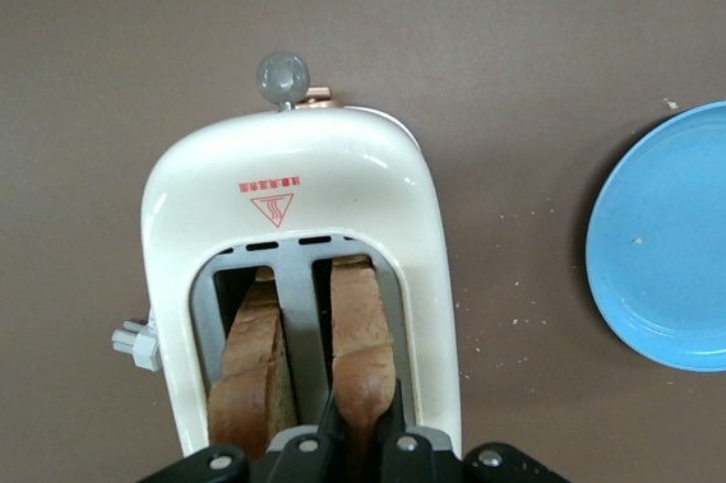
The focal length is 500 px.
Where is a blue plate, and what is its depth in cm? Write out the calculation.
Pixel: (696, 230)
Endpoints: (694, 110), (694, 370)
Span in pixels = 370 - 110 = 260 px
Real span ~ 19.2 cm
Depth = focal length * real span / span in pixels = 500 * 19.2 / 260 = 36.9 cm
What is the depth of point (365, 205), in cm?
19.9
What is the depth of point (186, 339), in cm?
20.7
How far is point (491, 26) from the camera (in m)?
0.34
